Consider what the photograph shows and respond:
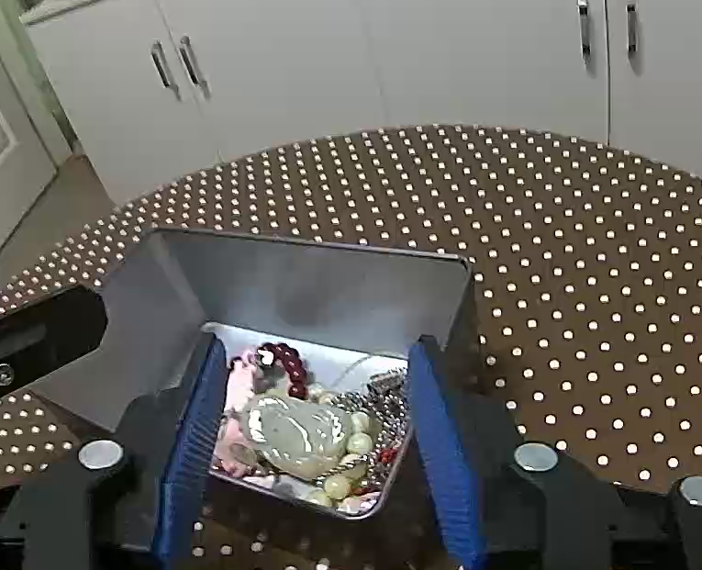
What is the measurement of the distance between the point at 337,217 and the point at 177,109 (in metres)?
0.85

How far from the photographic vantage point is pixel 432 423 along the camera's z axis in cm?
9.7

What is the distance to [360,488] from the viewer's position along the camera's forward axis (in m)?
0.19

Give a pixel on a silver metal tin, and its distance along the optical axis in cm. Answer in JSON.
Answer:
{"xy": [306, 288], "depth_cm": 22.1}

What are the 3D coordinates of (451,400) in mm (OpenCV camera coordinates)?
(17, 20, 95)

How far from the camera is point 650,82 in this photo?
720 millimetres

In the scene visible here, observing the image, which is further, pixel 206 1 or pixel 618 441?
pixel 206 1

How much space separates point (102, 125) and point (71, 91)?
0.11 meters

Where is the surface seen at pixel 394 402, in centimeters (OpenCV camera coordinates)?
(1.6, 4.4, 21.2)

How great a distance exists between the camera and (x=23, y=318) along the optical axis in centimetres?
11.9

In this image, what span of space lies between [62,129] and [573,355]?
7.813ft

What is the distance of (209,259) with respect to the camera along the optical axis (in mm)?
233

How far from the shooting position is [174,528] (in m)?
0.07

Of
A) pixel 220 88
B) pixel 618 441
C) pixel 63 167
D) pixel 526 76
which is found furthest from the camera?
pixel 63 167

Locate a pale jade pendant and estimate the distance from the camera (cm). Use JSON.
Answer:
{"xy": [303, 437], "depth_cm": 20.1}

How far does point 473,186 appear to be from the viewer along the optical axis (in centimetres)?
30.8

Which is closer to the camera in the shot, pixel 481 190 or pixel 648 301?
pixel 648 301

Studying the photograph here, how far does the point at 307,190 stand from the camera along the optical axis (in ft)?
1.12

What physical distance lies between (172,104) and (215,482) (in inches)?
40.25
